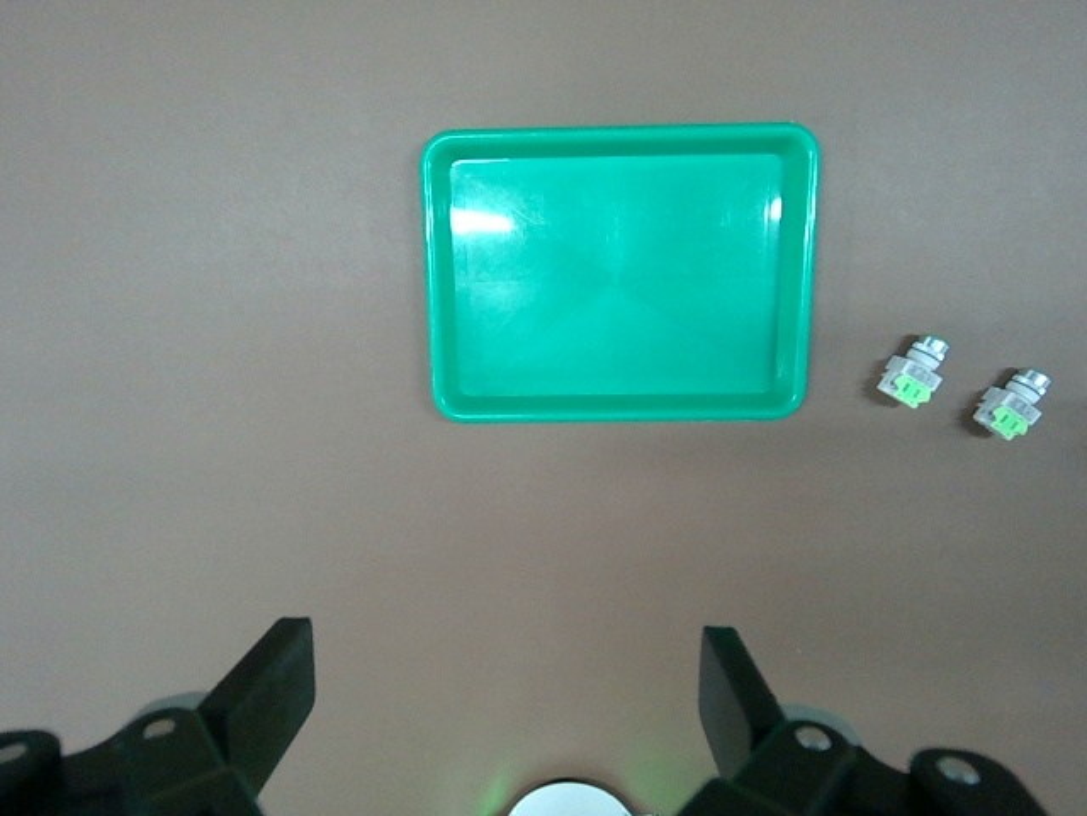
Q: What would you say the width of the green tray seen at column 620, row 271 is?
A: Approximately 336mm.
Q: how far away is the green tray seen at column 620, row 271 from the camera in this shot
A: Somewhere near 595mm.
